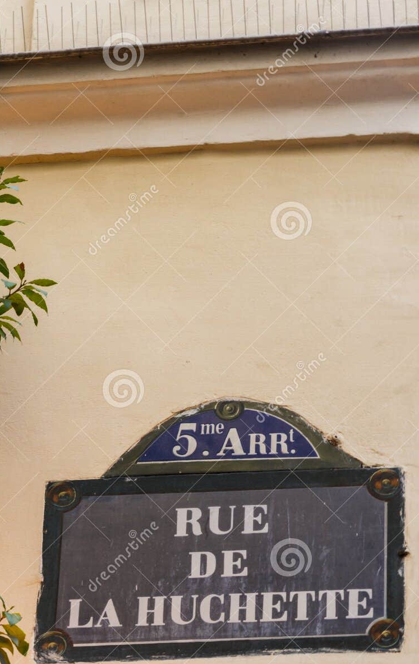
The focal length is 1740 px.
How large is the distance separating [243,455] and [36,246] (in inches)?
63.1

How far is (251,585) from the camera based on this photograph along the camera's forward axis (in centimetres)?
747

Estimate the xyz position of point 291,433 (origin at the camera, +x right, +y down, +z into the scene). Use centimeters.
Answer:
(37, 45, 776)

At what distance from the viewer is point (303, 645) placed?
7300 mm

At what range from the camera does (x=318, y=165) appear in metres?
8.41

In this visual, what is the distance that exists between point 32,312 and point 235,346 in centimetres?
95

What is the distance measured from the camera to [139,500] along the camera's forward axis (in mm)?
7725

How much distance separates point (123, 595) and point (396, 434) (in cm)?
139

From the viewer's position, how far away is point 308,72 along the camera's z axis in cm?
837

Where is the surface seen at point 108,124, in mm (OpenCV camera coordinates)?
(-503, -1030, 8648)

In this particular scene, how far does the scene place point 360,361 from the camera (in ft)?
25.9

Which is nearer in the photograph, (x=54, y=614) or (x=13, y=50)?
(x=54, y=614)

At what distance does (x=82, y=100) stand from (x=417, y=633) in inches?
124

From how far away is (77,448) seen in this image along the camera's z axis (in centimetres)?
796

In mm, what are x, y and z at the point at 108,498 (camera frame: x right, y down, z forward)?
(-450, 743, 7763)

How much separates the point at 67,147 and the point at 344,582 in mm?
2679

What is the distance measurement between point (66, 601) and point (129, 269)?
1.68m

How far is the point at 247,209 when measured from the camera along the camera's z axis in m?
8.38

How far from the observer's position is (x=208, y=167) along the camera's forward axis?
853 centimetres

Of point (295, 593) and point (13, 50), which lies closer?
point (295, 593)
